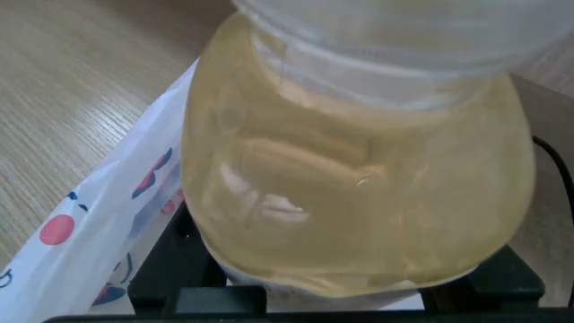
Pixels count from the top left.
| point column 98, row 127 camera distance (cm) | 25 |
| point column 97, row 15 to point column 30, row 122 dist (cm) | 16 |
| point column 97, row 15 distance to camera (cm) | 33 |
